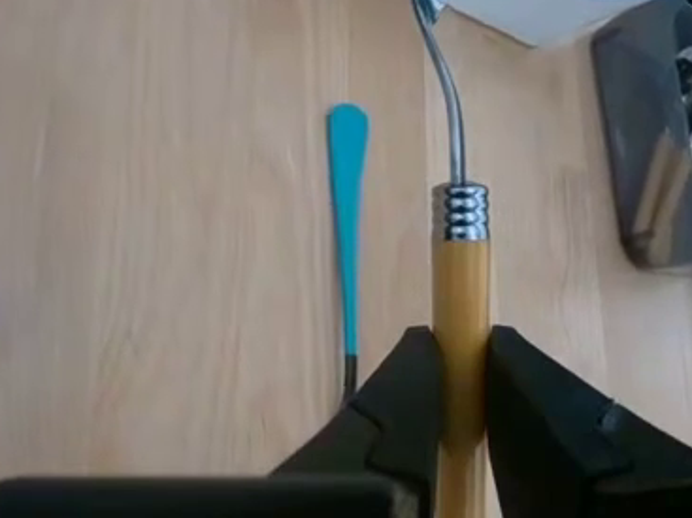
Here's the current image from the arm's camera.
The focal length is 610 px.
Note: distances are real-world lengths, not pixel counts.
1. Can you measure the point at (221, 368) to the point at (197, 364)?
0.4 inches.
2. Can you tell how much farther the camera is from the point at (221, 368) than from the point at (466, 434)?
4.9 inches.
3. Of the point at (197, 364) and the point at (468, 255), which lies nearer to the camera?
The point at (468, 255).
4. Less than 3.9 inches between the lens and the point at (180, 341)? (Y/N)
N.
5. What's the depth of the point at (491, 426) in this frame?
3.6 inches.
